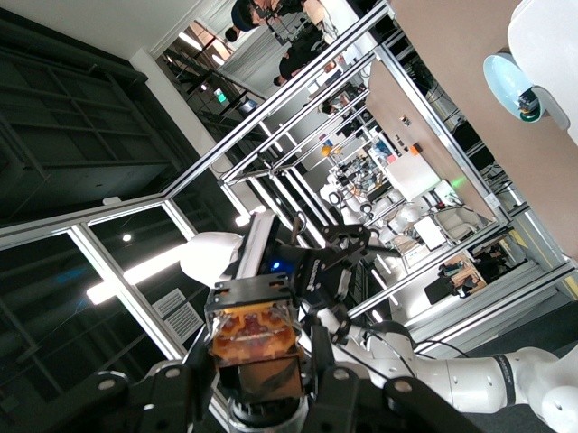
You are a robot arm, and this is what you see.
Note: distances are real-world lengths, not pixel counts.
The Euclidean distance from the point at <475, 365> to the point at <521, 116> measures two feet.
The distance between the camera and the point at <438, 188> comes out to eight feet.
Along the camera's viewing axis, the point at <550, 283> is four feet out.
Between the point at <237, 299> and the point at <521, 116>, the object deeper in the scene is the point at <521, 116>.
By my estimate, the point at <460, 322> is five feet from the camera.
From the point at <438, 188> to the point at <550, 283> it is four feet.
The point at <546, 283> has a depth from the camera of four feet.
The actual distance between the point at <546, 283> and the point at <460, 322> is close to one foot.
